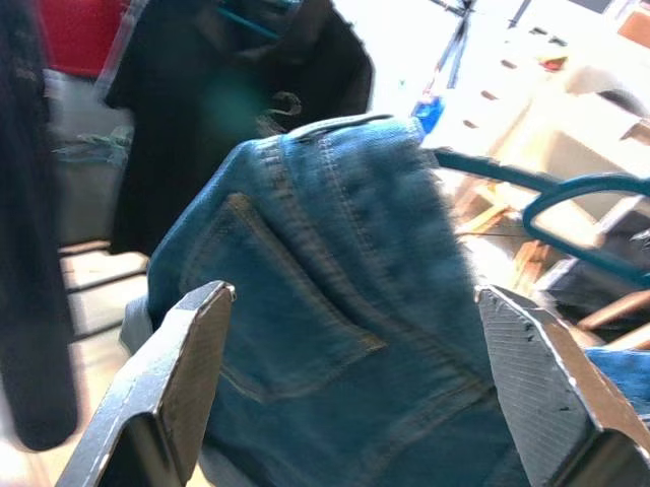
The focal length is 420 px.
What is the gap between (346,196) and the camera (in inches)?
7.38

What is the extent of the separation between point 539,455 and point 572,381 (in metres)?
0.018

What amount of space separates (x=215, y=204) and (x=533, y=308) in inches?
6.96

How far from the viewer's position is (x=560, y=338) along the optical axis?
0.080 meters

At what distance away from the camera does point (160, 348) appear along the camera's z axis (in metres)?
0.076

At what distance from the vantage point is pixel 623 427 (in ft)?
0.206

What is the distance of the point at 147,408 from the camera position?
0.210 feet

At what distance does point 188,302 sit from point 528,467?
78 mm

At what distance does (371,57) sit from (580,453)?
0.675 meters

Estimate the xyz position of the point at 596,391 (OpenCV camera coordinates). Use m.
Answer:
(0.045, 0.025, 0.069)

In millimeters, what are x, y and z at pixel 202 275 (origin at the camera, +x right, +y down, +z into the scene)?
(-74, 19, 242)

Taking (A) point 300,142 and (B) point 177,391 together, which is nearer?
(B) point 177,391

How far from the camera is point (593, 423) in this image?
0.064 meters

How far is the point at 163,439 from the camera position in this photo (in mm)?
67

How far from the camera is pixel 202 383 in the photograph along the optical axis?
84 millimetres

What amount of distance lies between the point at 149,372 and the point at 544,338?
7.4 centimetres

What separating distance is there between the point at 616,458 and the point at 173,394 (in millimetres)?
71

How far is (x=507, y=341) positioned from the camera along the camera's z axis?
9.4 cm

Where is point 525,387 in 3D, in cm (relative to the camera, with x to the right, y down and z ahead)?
(4.1, 3.0, 8.5)

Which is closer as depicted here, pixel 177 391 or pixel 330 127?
pixel 177 391
